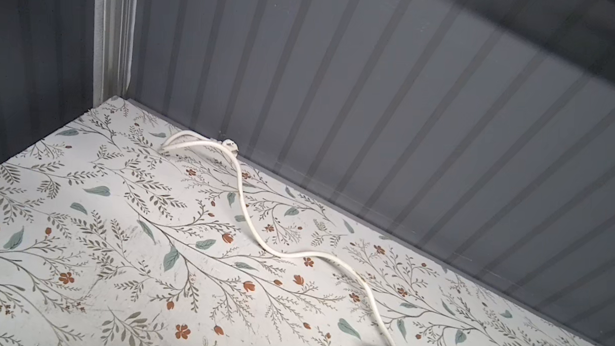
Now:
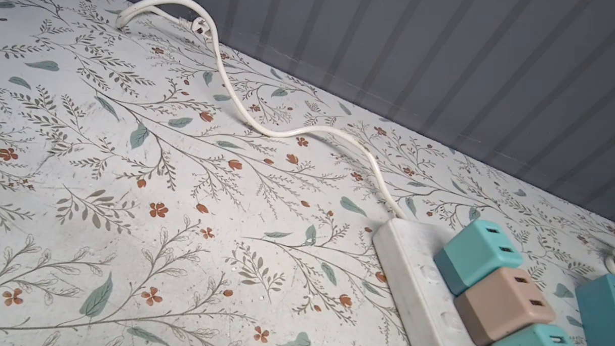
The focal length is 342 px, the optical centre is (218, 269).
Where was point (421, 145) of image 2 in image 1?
[416, 263]
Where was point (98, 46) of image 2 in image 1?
[143, 170]
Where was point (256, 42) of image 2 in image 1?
[275, 160]
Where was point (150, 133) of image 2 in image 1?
[180, 256]
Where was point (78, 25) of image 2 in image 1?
[128, 149]
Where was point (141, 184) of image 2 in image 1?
[170, 306]
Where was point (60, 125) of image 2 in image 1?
[108, 249]
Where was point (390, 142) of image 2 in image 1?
[387, 261]
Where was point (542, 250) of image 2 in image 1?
out of view
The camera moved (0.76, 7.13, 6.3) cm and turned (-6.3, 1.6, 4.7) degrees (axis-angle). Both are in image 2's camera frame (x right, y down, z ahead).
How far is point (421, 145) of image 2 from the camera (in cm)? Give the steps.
Match in image 1: (416, 263)
Lens distortion: small, but non-square pixels can throw off triangulation
Estimated depth ≈ 48.4 cm
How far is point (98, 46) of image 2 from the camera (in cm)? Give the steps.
Match in image 1: (143, 170)
Lens distortion: small, but non-square pixels can throw off triangulation
Estimated depth ≈ 40.2 cm
